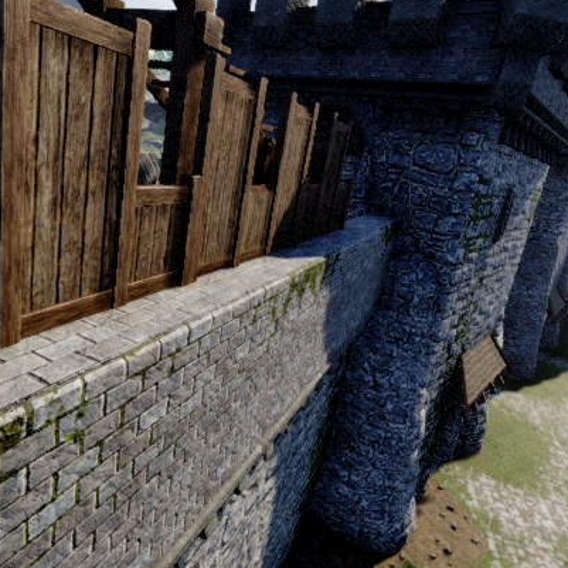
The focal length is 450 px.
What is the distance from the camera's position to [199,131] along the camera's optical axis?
424cm

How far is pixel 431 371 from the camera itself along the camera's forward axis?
14.7m

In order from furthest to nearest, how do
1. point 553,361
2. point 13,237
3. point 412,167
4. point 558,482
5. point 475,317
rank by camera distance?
point 553,361 > point 558,482 > point 475,317 > point 412,167 > point 13,237

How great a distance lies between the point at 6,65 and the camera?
2305 millimetres

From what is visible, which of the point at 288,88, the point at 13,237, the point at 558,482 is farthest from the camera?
the point at 558,482

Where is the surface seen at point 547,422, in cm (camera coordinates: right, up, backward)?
(1423, -746, -2609)

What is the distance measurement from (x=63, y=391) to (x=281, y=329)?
3.61 metres

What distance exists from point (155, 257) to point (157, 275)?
198mm

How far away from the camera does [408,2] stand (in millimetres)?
11992

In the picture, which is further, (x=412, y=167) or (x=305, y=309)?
(x=412, y=167)

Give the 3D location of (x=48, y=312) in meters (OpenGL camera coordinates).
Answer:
(-1.66, -0.19, -3.09)

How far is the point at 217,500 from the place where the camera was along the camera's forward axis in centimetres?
532

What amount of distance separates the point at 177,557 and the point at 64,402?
10.8 feet

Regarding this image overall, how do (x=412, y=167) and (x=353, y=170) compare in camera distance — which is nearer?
(x=412, y=167)

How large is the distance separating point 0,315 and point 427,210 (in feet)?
41.0

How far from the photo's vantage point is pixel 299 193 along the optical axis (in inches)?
274

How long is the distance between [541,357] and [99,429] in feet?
127

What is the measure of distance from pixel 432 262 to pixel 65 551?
40.4ft

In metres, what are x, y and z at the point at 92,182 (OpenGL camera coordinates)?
(-1.39, 0.74, -3.16)

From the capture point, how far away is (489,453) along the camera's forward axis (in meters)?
22.1

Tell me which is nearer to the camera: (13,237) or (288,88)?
(13,237)

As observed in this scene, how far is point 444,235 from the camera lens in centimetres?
1328

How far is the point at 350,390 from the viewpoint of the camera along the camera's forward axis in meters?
15.0
